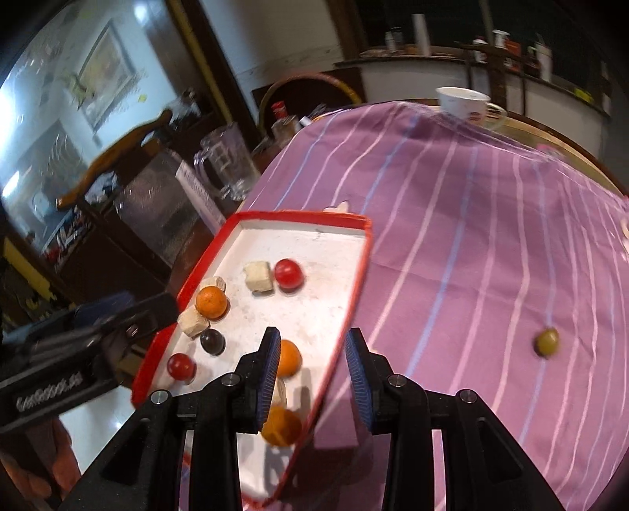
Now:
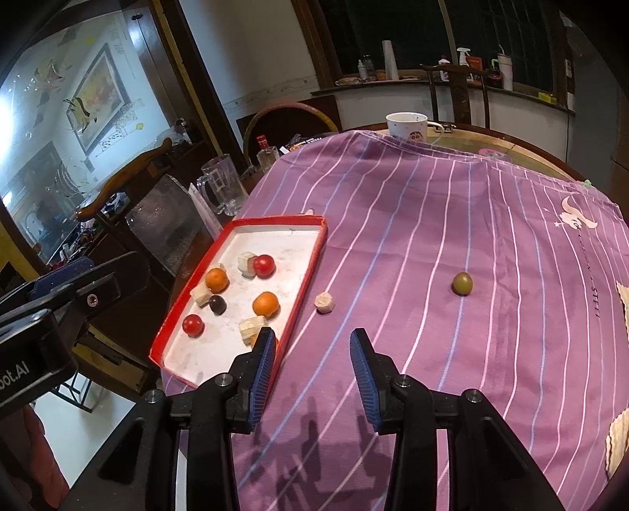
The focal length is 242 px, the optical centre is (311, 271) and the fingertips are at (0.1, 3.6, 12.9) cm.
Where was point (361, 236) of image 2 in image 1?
[419, 251]
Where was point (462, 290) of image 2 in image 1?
[546, 350]
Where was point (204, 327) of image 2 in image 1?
[196, 370]
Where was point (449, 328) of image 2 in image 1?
[525, 406]
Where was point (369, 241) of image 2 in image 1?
[430, 261]
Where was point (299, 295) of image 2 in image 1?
[337, 342]
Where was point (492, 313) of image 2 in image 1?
[568, 382]
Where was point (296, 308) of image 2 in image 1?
[331, 365]
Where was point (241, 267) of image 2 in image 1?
[248, 280]
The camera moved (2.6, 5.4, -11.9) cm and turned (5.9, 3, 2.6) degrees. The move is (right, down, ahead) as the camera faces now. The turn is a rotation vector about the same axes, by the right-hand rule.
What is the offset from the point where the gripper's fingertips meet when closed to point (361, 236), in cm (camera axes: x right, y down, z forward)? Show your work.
Match in image 1: (419, 251)
Lens distortion: too large to triangulate
Depth by eye: about 37.0 cm
Right of the camera: about 7.8 cm
Down from the camera: about -5.5 cm
From the fingertips = (right, down, depth) - fingertips = (7.8, -5.5, 37.0) - (0.1, 3.6, 12.9) = (7.7, -9.1, 24.1) cm
Between the fingers? no
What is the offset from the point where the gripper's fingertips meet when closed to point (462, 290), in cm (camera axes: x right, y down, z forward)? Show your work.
Match in image 1: (546, 350)
Lens distortion: too large to triangulate
Depth by eye: about 24.8 cm
Right of the camera: about 18.1 cm
Down from the camera: about 2.3 cm
From the fingertips = (right, down, depth) - fingertips = (18.1, 2.3, 24.8) - (0.1, 3.6, 12.9) = (18.0, -1.3, 11.9) cm
Between the fingers? no
